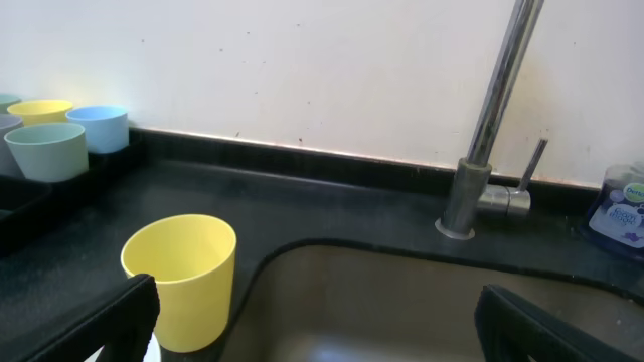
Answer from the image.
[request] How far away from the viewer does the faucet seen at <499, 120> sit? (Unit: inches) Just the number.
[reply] 13.6
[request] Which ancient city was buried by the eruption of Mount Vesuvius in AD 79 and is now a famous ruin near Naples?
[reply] The city was Pompeii.
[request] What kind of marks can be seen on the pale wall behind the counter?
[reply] The wall has small dark specks scattered across it.
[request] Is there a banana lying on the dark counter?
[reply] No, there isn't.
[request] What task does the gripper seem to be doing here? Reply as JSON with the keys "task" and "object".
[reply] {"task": "handling a cup beside the sink", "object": "yellow cup"}
